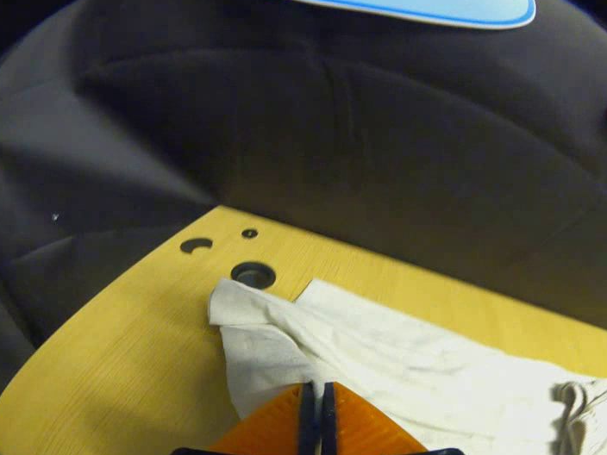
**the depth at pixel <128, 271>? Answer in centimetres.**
27.1 centimetres

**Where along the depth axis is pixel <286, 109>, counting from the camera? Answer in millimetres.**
266 millimetres

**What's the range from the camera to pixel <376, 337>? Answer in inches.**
8.6 inches

